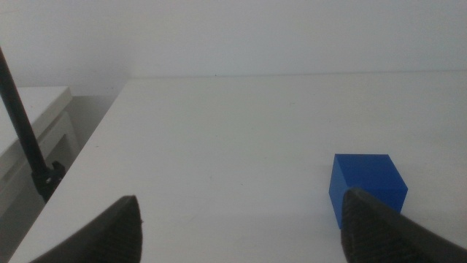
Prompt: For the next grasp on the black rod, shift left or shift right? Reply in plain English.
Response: Left, no doubt.

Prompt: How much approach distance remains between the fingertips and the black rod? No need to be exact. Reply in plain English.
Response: About 0.29 meters along the axis.

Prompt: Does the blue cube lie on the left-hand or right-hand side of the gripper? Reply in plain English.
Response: Hmm, right.

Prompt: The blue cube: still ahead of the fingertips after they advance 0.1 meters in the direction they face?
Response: yes

